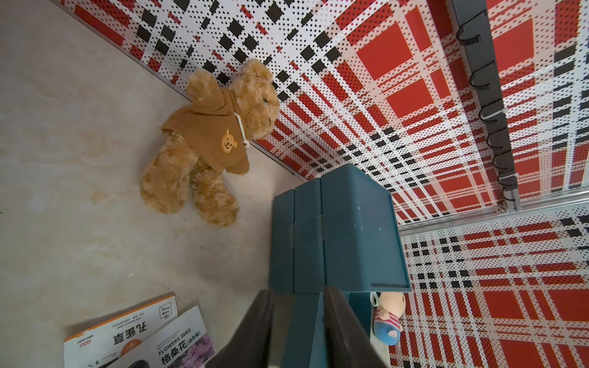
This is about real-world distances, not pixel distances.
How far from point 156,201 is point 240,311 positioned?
0.235m

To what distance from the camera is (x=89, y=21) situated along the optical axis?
36.1cm

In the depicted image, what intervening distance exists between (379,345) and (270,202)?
0.577m

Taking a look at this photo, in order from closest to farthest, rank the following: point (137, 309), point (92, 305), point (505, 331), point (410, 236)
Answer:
point (92, 305) < point (137, 309) < point (505, 331) < point (410, 236)

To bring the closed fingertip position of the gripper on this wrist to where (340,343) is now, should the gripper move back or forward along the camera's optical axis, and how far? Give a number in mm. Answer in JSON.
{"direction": "back", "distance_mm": 28}

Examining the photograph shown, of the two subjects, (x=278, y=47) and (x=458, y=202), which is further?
(x=458, y=202)

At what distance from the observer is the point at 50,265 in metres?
0.240

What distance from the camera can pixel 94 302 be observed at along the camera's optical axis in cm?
25.5

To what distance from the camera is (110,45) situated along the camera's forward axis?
1.191 ft

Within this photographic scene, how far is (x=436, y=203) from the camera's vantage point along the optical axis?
72.5 cm

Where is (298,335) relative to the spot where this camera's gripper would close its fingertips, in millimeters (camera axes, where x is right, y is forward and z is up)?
(5, 236, -182)

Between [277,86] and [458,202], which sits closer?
[277,86]

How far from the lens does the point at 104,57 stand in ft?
1.149

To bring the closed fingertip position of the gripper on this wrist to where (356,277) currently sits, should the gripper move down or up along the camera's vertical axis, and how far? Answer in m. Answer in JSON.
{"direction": "down", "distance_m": 0.084}

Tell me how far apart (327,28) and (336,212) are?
11.55 inches

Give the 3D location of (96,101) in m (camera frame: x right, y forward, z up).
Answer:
(-0.312, 0.323, 0.118)

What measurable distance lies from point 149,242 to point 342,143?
0.465 meters

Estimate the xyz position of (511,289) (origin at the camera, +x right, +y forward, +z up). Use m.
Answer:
(0.641, 0.609, -0.299)

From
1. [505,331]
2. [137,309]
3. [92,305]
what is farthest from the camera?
[505,331]

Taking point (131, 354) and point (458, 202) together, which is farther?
point (458, 202)

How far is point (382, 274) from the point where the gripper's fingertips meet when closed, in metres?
0.302

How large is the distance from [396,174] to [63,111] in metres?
0.727

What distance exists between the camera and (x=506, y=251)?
2.135ft

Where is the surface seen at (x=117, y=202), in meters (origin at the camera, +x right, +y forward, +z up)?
(-0.261, 0.301, -0.029)

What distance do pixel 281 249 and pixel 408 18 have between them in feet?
1.445

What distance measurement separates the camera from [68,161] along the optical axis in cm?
27.7

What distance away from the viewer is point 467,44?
0.909ft
